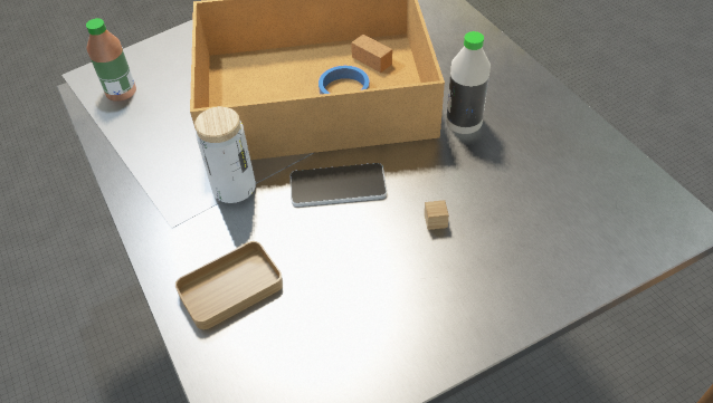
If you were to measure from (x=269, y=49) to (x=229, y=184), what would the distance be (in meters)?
0.40

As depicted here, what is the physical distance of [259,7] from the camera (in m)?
1.28

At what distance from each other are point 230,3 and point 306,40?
0.16 m

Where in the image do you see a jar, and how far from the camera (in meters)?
(225, 154), 1.010 meters

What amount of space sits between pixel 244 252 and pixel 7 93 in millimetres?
1788

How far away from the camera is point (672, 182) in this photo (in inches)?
43.29

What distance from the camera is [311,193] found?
3.604 ft

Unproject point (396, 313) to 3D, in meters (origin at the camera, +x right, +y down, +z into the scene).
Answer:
(0.056, 0.157, 0.959)

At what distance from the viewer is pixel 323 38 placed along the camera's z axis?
135.1cm

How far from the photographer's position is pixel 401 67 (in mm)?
1301

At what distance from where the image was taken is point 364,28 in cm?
134.6

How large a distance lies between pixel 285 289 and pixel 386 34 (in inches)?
24.04

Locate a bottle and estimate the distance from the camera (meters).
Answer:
(468, 86), 1.108 meters

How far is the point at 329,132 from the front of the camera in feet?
3.73

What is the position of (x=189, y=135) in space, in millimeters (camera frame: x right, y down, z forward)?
(-293, -115, 1205)

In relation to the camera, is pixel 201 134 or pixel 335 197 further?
pixel 335 197

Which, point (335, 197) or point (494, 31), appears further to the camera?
point (494, 31)

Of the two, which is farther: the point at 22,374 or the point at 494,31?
the point at 22,374

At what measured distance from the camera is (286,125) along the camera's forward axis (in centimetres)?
111.3

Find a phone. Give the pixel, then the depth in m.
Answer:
[338,184], 1.109 m
